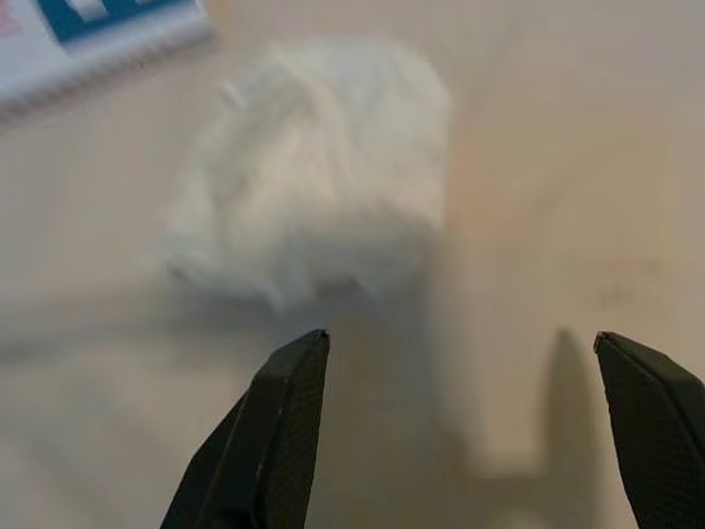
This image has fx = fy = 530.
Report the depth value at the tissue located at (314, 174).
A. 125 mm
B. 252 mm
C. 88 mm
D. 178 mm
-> A.
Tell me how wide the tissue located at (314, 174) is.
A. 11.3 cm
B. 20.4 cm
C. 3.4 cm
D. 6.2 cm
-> D.
